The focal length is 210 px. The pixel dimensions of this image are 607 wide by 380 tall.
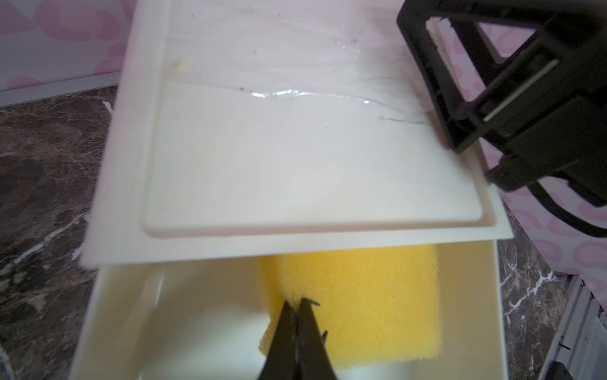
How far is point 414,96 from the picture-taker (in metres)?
0.126

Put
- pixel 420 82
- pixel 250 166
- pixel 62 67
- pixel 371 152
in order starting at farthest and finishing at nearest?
pixel 62 67 → pixel 420 82 → pixel 371 152 → pixel 250 166

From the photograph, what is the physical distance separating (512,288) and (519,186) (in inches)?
18.58

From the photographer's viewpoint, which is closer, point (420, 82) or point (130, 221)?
point (130, 221)

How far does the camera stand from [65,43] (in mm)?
265

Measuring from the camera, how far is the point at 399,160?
0.109 m

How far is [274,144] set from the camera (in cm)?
9.0

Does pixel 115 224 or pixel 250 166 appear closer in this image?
pixel 115 224

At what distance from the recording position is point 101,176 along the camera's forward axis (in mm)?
66

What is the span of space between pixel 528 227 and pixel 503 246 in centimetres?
17.7

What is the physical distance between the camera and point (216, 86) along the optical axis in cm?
8.9

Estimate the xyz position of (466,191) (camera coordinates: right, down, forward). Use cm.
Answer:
(9.3, 0.1, 11.7)

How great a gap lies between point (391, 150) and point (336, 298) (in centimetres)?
7.4

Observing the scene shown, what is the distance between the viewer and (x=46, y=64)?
271 mm

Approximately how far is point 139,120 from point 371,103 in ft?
0.346

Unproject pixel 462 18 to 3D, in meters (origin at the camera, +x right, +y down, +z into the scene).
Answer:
(0.078, -0.075, 0.100)

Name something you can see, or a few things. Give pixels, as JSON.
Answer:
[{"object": "yellow sponge", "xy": [377, 312]}]

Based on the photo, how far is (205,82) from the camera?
0.291 feet
